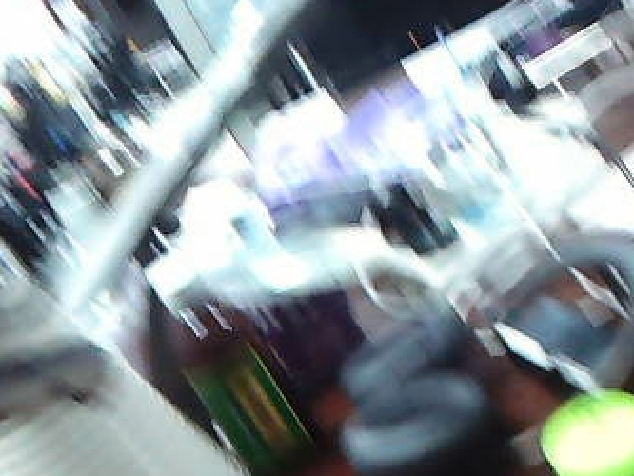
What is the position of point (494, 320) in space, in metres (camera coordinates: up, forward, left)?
(-0.060, 0.621, -0.127)

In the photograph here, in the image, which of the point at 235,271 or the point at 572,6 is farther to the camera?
the point at 572,6

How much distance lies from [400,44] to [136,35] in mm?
2416

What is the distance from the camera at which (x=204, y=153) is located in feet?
2.273

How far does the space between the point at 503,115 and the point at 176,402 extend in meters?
0.507

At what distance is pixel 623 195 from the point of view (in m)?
0.721

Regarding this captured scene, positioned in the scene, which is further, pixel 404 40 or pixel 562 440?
pixel 404 40

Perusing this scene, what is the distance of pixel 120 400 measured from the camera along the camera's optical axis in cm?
56.3

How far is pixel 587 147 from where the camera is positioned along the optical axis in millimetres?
795

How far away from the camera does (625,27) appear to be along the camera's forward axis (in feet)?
3.412

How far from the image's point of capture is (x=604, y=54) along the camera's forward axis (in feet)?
3.413

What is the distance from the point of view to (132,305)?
2.420ft

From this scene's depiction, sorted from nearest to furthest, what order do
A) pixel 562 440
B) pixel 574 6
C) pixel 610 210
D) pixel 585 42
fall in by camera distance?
pixel 562 440
pixel 610 210
pixel 585 42
pixel 574 6

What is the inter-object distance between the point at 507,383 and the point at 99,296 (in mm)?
303

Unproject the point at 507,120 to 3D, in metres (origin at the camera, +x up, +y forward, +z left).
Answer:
(0.122, 0.896, -0.198)

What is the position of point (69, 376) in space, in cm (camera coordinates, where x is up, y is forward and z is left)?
(-3.8, 23.8, 6.8)

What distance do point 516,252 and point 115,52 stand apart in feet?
9.337

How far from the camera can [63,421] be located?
1.759ft

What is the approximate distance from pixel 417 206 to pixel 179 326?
0.266m

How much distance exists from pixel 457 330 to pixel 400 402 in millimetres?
73

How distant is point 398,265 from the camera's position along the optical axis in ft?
2.526

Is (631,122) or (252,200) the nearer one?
(631,122)

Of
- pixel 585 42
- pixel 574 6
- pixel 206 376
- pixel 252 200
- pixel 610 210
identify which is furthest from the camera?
pixel 574 6
